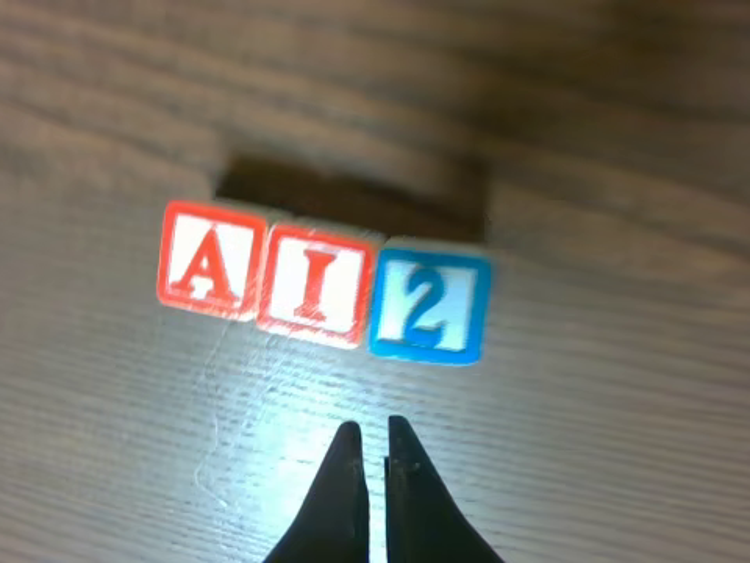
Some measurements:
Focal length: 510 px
<question>In a photo editor, should I drag the cube located at (319, 260) right or left to bring it horizontally closer to the block located at (433, 276)?</question>
<answer>Right</answer>
<question>If one person said the block located at (433, 276) is left of the cube located at (319, 260) and another said the cube located at (319, 260) is left of the block located at (433, 276), which claim would be wrong, the second claim or the first claim?</question>
<answer>The first claim</answer>
